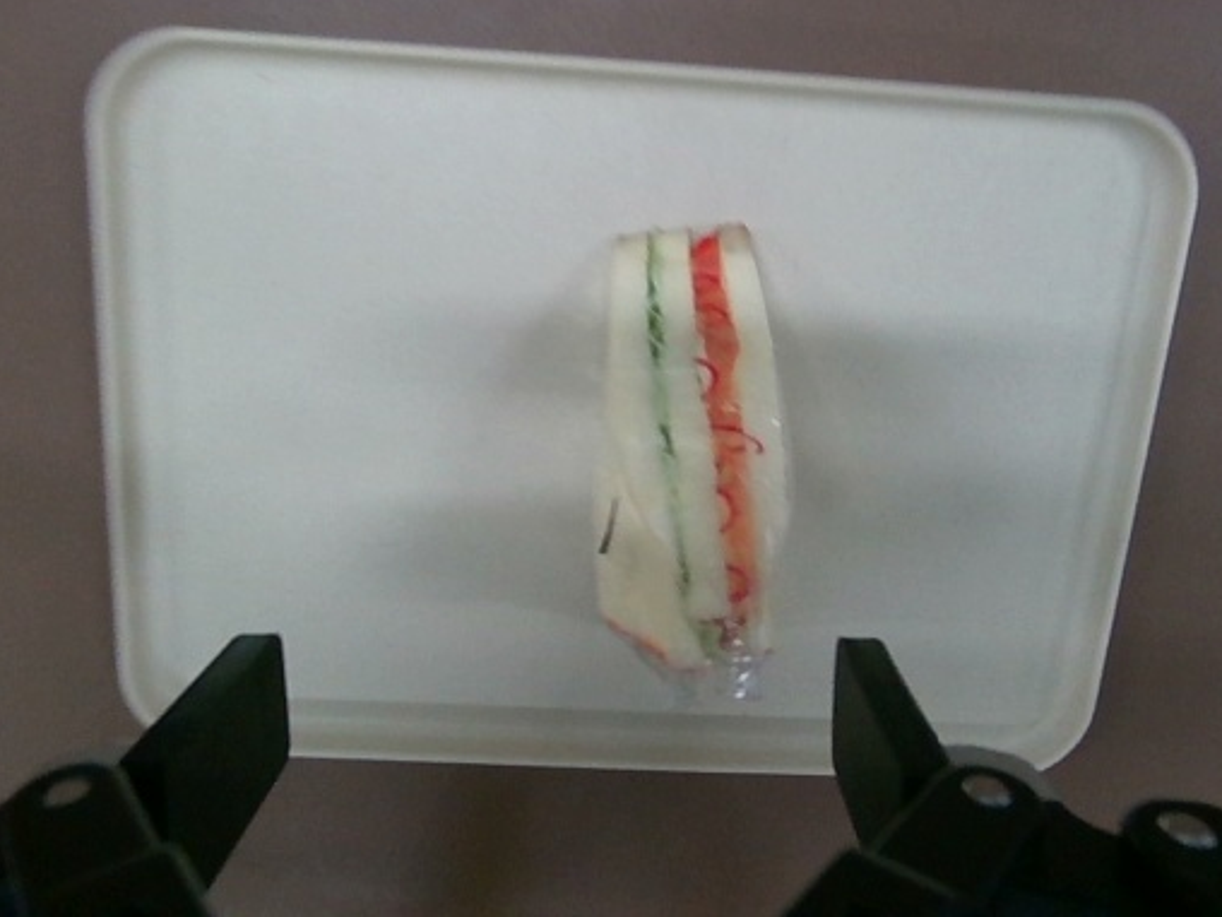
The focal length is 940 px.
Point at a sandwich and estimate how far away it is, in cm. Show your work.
Location: (689, 477)
Endpoints: (691, 232), (691, 672)
Size in the image = 672 - 232 = 440 px
Actual size ~ 14.6 cm
Depth = focal length * actual size / size in the image = 940 * 14.6 / 440 = 31.2 cm
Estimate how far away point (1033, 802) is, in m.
0.102
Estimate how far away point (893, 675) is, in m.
0.130
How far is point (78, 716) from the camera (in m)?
0.361
